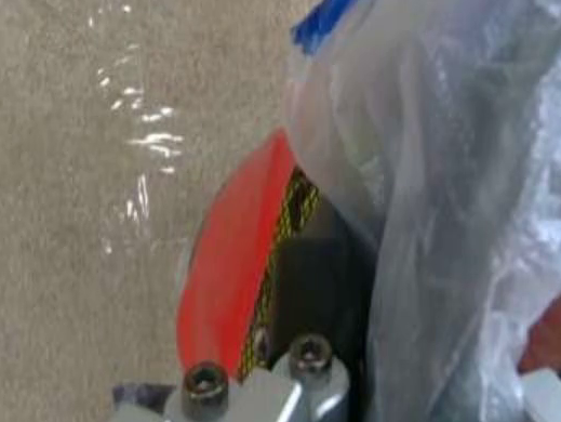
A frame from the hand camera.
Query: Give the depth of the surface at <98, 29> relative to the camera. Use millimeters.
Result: I'd estimate 430 mm.
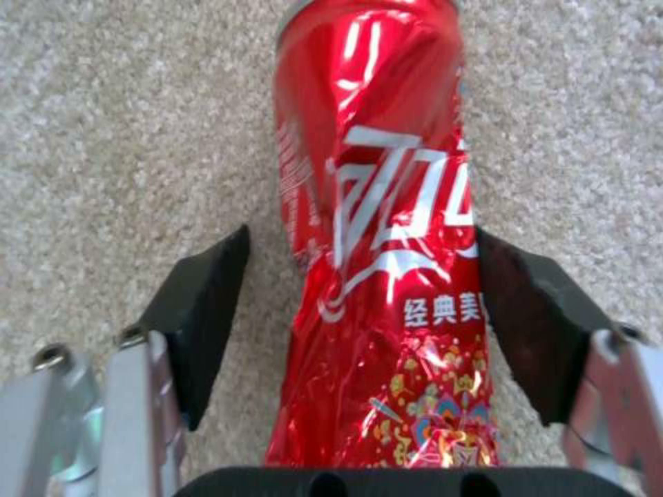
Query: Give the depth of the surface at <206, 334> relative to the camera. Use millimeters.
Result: I'd estimate 89 mm.
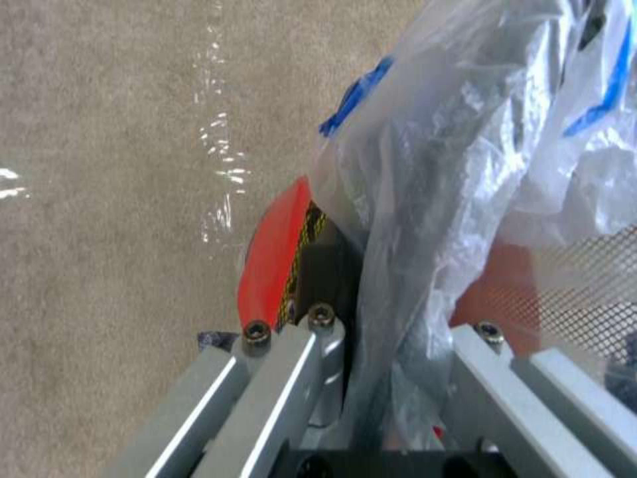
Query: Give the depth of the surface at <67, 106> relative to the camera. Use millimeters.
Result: I'd estimate 362 mm.
